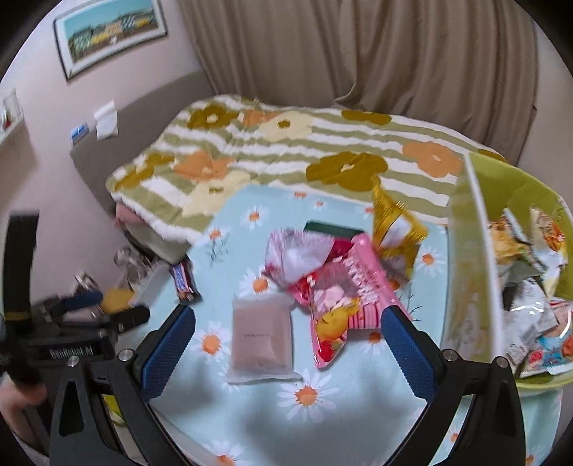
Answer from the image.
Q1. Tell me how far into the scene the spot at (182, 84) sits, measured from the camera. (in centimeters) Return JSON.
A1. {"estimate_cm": 103.0}

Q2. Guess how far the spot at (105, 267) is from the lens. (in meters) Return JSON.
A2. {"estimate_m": 0.906}

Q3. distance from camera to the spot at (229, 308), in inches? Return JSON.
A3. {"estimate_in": 11.4}

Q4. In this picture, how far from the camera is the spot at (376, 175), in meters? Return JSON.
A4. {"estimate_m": 0.668}

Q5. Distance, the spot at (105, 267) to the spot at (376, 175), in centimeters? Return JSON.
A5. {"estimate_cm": 137.5}

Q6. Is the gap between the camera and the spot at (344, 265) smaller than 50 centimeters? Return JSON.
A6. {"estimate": true}

